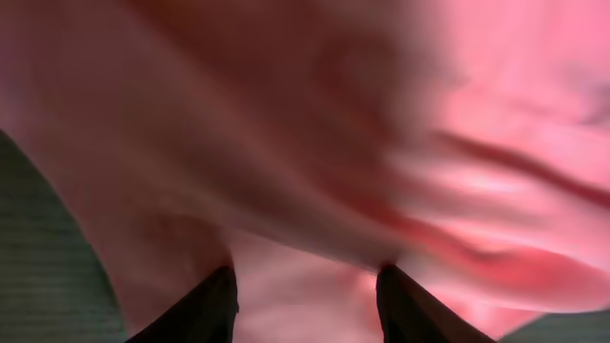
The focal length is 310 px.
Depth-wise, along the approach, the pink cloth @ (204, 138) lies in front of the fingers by 0.007 m.
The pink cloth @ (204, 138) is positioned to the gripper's left.
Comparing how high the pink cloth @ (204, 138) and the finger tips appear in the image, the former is higher.
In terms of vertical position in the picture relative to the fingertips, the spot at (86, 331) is further down.
